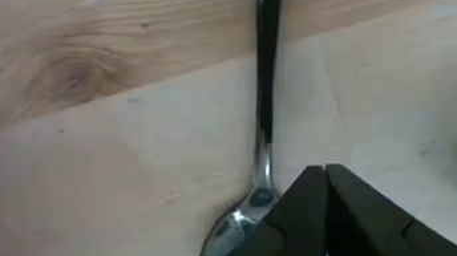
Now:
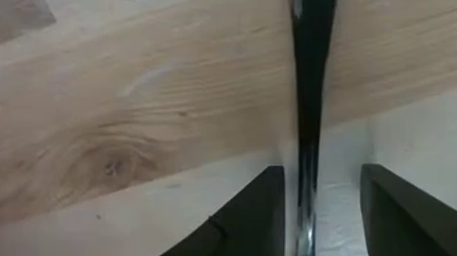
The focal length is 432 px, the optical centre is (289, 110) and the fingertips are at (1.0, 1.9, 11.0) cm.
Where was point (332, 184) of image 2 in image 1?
[287, 100]
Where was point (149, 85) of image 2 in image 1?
out of view
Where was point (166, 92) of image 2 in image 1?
[129, 3]
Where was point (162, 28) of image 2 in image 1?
out of view
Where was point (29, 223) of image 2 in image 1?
out of view
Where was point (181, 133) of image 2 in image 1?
[143, 45]
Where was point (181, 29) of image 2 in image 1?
out of view
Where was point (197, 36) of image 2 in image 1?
out of view
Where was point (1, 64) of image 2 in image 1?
out of view
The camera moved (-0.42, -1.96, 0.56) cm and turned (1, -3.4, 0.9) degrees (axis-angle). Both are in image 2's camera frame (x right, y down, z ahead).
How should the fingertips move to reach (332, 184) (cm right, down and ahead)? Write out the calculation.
Match in image 1: (287, 100)
Lens distortion: small
Without the rotation = (287, 100) rotated by (-1, 3.4, -0.9) degrees = (313, 107)
Parallax in y = 107 - 184 = -77 px
Pixels from centre = 107 - 110 = -3 px
Depth = (focal length * move down - pixels from centre * move ahead) / parallax = (432 * (-1.96) - (-3) * 0.56) / (-77) = (-846.72 - (-1.68)) / (-77) = -845.04 / (-77) = 11.0 cm
Right of the camera = (x - centre x) * depth / focal length = (332 - 289) * 11.0 / 432 = 1.1 cm
Down from the camera = (y - centre y) * depth / focal length = (184 - 110) * 11.0 / 432 = 1.9 cm
From the fingertips = (right, down, depth) - fingertips = (1.1, 1.9, 11.0) - (1.0, 1.9, 11.0) = (0.1, 0.0, 0.0) cm
Between the fingers? yes
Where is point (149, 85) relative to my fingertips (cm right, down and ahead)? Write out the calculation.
Match in image 1: out of view, so can't triangulate
Depth by eye: about 10.1 cm
Right of the camera = (x - centre x) * depth / focal length = (149 - 289) * 10.1 / 432 = -3.3 cm
Down from the camera = (y - centre y) * depth / focal length = (85 - 110) * 10.1 / 432 = -0.6 cm
From the fingertips = (right, down, depth) - fingertips = (-3.3, -0.6, 10.1) - (1.0, 1.9, 11.0) = (-4.3, -2.5, -0.9) cm
Between the fingers? no
